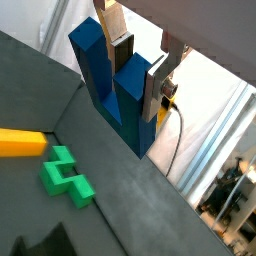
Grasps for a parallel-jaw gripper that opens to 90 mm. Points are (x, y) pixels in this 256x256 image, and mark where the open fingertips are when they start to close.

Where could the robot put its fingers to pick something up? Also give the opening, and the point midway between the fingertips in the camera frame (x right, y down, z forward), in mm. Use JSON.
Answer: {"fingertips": [[61, 202], [65, 176]], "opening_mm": 76, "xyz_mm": [-161, 117, 411]}

